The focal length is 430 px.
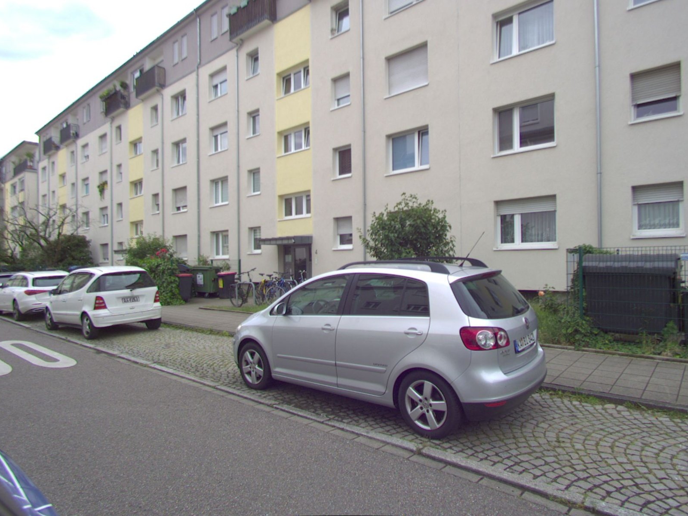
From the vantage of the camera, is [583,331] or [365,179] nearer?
[583,331]

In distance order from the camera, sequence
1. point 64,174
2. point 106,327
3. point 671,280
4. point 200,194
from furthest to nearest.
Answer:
point 64,174
point 200,194
point 106,327
point 671,280

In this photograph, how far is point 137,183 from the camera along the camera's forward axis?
29.7 m

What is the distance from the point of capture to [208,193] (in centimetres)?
2315

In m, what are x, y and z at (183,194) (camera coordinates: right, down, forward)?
(-9.41, -3.66, 25.33)

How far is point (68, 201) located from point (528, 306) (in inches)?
1724

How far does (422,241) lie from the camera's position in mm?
10558

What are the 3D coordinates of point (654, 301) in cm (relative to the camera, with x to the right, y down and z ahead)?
(450, 61, 618)

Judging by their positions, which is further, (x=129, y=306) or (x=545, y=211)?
(x=545, y=211)

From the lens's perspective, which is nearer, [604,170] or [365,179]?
[604,170]

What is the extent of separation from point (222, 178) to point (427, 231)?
48.7 ft

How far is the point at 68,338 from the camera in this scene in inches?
394

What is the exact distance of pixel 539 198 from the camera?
12.0 meters

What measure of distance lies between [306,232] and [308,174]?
2.35 m

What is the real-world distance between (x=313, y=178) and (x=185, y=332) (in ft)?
30.4

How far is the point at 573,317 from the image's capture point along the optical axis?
22.4 feet

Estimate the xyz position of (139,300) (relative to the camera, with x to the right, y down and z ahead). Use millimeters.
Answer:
(-4866, 984, 10253)

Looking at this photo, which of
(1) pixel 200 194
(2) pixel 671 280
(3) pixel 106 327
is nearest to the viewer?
(2) pixel 671 280

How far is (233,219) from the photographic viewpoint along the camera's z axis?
21607 mm

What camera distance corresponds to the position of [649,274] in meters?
6.19

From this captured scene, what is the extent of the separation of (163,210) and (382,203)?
1680cm

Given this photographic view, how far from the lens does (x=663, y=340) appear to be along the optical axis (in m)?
6.20

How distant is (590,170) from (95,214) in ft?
115
